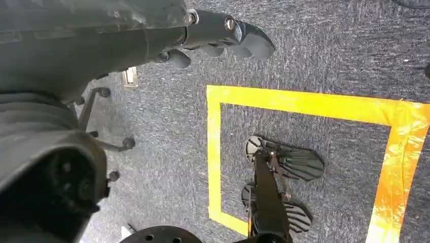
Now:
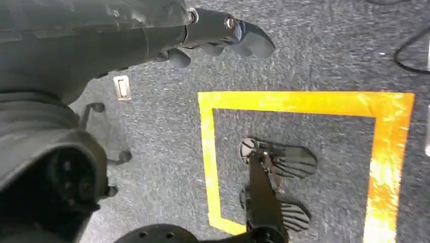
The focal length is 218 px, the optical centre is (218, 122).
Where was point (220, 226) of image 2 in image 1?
[220, 220]
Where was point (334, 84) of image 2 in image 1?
[350, 88]
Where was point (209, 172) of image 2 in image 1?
[212, 166]
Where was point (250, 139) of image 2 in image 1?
[257, 138]
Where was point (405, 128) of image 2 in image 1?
[421, 140]
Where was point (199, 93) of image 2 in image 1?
[207, 86]
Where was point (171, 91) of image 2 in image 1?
[179, 81]
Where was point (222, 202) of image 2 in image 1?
[223, 197]
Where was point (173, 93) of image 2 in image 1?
[181, 84]
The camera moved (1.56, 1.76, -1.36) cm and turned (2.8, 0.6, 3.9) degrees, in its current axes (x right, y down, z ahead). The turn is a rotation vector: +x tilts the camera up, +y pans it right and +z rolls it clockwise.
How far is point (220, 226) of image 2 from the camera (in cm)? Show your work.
Match in image 1: (220, 220)
Lens distortion: small
Corrected for the turn = (220, 220) rotated by (-2.8, -0.6, -3.9) degrees = (225, 233)
Disparity in y = 233 − 226 = 7 px, too small to triangulate
Estimated depth ≈ 82.1 cm
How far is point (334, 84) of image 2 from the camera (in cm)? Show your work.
Match in image 1: (350, 88)
Lens distortion: small
Corrected for the turn = (350, 88) rotated by (-2.8, -0.6, -3.9) degrees = (344, 90)
Disparity in x = 344 − 334 = 10 px
Pixels from centre = 344 − 218 = 126 px
Depth = (focal length × move right − pixels from centre × move ahead) / disparity = (218 × 1.56 − 126 × (-1.36)) / 10 = (340.08 − (-171.36)) / 10 = 511.44 / 10 = 51.1 cm
